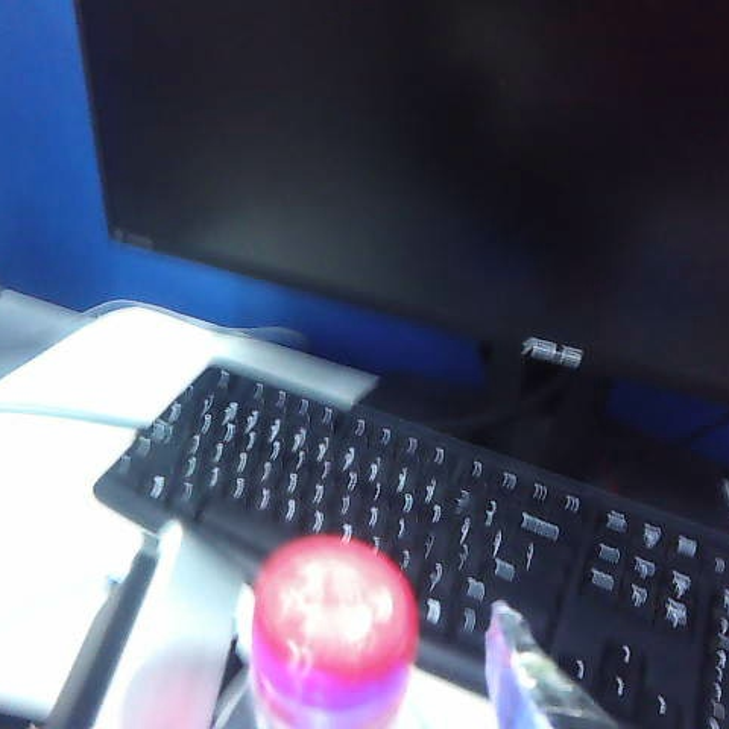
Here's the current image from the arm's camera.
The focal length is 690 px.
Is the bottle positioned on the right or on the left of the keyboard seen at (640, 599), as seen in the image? Left
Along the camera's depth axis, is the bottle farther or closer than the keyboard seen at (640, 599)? Closer
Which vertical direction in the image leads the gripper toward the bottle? Down
